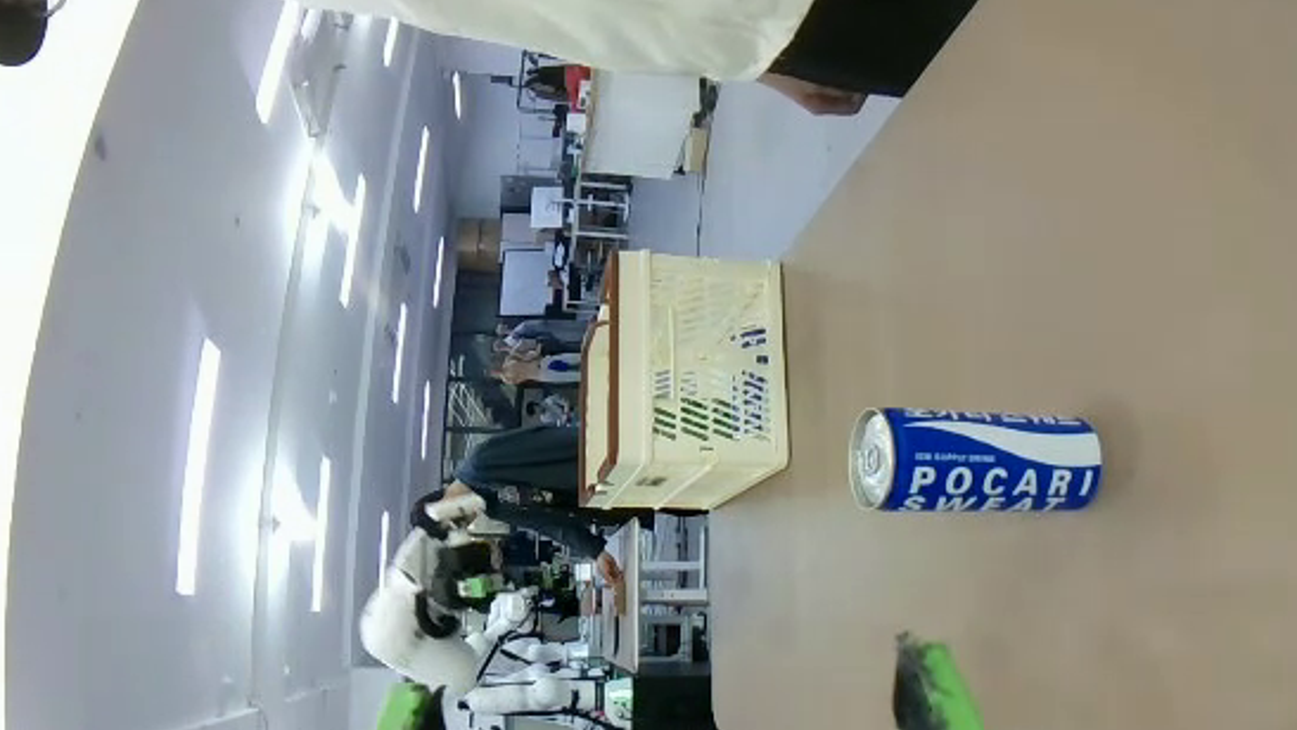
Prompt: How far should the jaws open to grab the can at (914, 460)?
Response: around 5.0 centimeters

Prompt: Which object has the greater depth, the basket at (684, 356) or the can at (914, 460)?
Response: the basket

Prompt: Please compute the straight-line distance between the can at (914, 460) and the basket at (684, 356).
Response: around 56.6 centimeters

